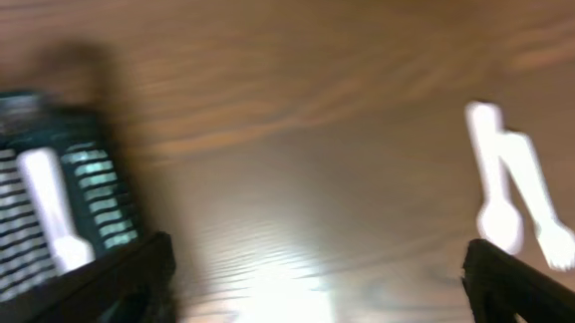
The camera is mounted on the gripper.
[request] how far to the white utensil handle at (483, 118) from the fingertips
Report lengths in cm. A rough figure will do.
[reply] 31 centimeters
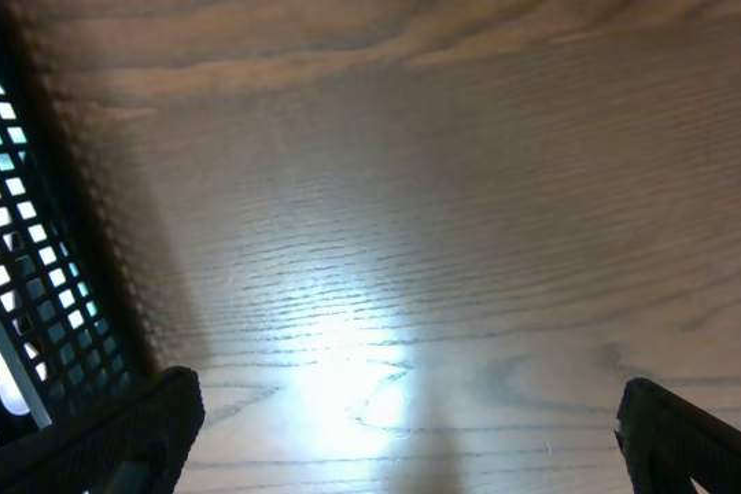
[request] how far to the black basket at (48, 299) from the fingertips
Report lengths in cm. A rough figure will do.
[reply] 22 centimeters
